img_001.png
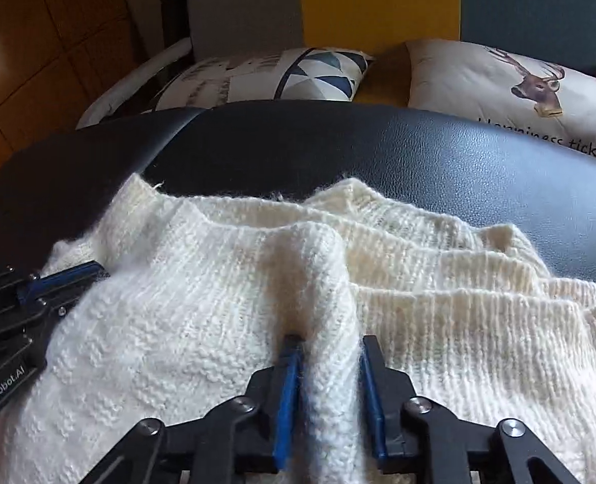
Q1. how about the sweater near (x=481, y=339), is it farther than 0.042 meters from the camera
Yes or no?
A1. yes

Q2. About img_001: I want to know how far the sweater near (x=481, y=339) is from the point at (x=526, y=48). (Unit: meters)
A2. ~0.749 meters

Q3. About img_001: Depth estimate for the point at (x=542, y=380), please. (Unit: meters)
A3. ~0.084 meters

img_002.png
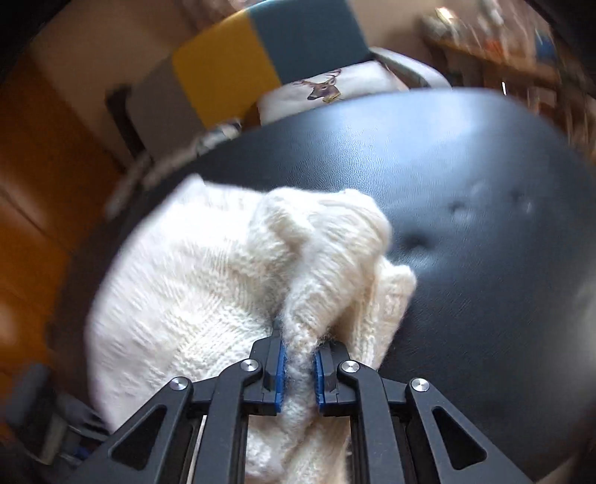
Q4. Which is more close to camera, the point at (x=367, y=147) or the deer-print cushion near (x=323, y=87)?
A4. the point at (x=367, y=147)

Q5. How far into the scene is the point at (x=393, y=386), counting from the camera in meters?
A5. ~0.069 meters

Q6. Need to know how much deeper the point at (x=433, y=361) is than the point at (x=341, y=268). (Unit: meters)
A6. ~0.021 meters

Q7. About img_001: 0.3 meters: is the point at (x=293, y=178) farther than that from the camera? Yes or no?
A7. no

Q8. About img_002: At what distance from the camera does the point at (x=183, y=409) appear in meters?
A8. ~0.054 meters

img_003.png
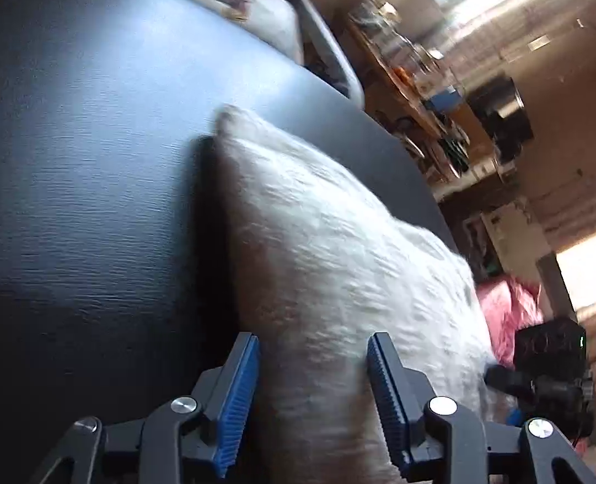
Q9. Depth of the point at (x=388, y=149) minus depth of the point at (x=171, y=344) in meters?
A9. ~0.474 meters

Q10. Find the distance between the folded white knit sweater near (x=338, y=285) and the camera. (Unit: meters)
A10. ~0.137 meters

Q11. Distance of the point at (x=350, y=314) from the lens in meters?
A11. ~0.132 meters

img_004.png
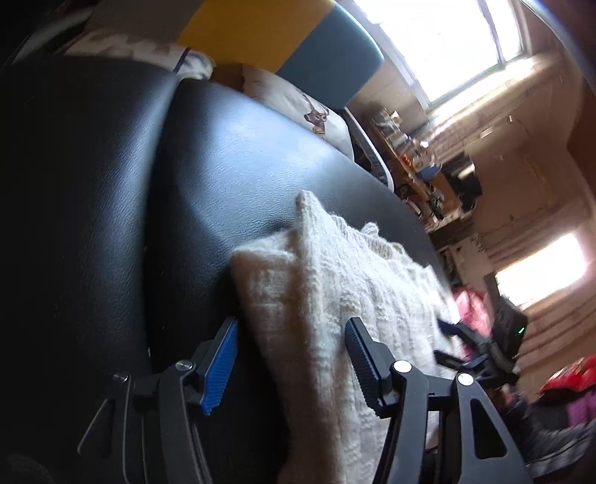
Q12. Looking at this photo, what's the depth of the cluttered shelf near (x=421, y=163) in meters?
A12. ~1.401 meters

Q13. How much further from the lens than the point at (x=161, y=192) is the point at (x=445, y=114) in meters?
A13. ~1.043 meters

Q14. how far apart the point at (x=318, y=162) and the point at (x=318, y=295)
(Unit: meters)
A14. ~0.262 meters

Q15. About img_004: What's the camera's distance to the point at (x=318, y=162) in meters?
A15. ~0.318 meters

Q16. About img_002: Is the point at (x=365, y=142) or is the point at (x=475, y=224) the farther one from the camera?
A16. the point at (x=365, y=142)

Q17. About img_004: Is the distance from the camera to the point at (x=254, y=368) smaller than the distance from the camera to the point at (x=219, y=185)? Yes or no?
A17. yes

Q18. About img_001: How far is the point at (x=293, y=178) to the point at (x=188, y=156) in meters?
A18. ~0.119 meters

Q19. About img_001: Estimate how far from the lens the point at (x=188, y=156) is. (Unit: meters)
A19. ~0.275 meters

